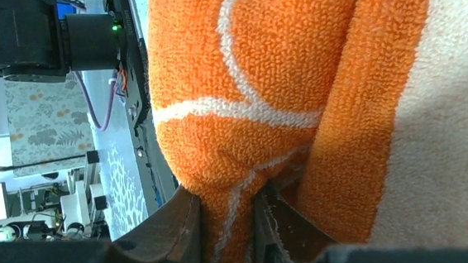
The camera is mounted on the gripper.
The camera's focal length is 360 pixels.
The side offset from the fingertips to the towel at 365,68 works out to 35 mm to the right.
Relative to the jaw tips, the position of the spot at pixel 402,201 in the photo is lower.
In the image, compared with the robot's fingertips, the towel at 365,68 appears higher.
